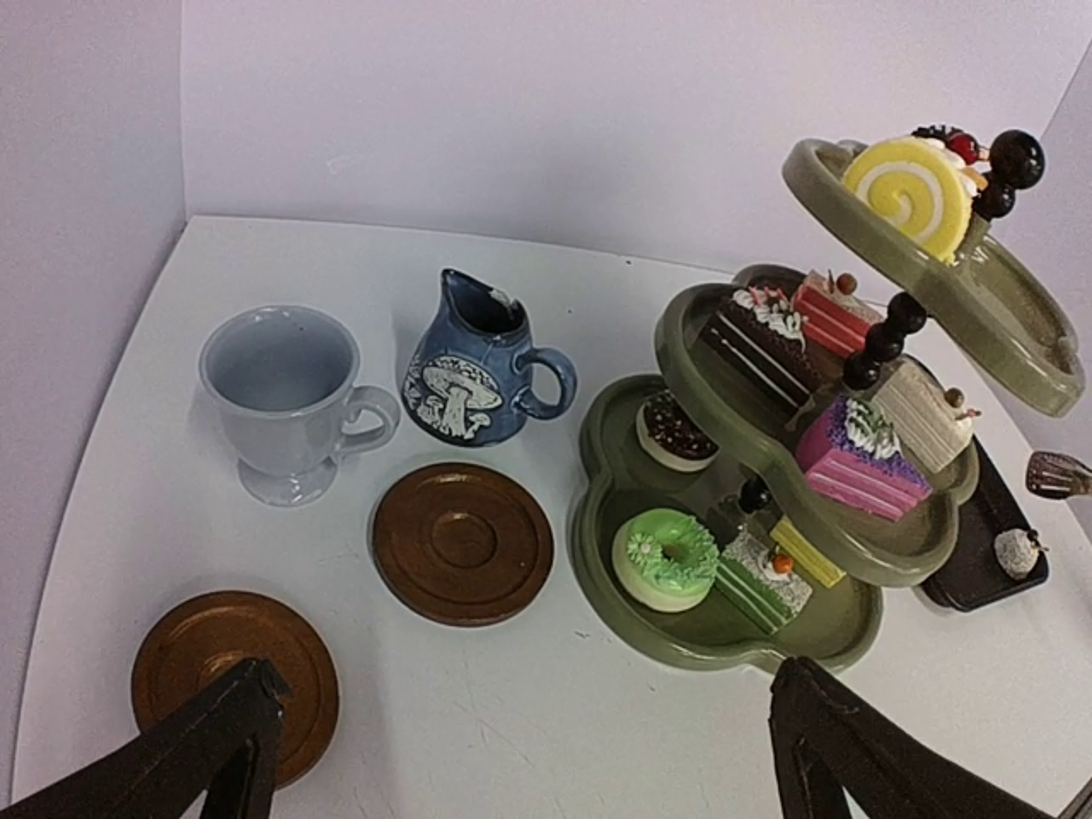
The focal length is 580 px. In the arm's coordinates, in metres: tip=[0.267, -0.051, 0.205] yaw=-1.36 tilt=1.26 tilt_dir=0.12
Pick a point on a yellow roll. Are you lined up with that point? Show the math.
Yellow roll: at (911, 180)
Going straight down, the gripper lands at: (417, 803)
Error right in the image ≈ 0.157 m
Error up in the image ≈ 0.186 m
Image right, in the arm's axes = (cos(yaw), sin(yaw)) = (cos(-1.36), sin(-1.36)) = (0.209, -0.978)
Image up, in the arm's axes = (-sin(yaw), cos(yaw)) = (0.978, 0.209)
Move = error right * image right + error up * image up = 0.157 * (0.209, -0.978) + 0.186 * (0.978, 0.209) = (0.215, -0.115) m
Goal = tip + move = (0.267, -0.051) + (0.215, -0.115) = (0.482, -0.166) m
Distance to move = sqrt(0.215^2 + (-0.115)^2) = 0.244 m
Lined up (within 0.02 m)? 0.244 >= 0.02, so no
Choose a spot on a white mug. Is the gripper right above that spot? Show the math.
White mug: at (278, 367)
Going straight down, the gripper lands at: (417, 803)
Error right in the image ≈ -0.114 m
Error up in the image ≈ 0.216 m
Image right, in the arm's axes = (cos(yaw), sin(yaw)) = (cos(-1.36), sin(-1.36)) = (0.209, -0.978)
Image up, in the arm's axes = (-sin(yaw), cos(yaw)) = (0.978, 0.209)
Move = error right * image right + error up * image up = -0.114 * (0.209, -0.978) + 0.216 * (0.978, 0.209) = (0.187, 0.157) m
Goal = tip + move = (0.267, -0.051) + (0.187, 0.157) = (0.454, 0.106) m
Distance to move = sqrt(0.187^2 + 0.157^2) = 0.244 m
Lined up (within 0.02 m)? 0.244 >= 0.02, so no
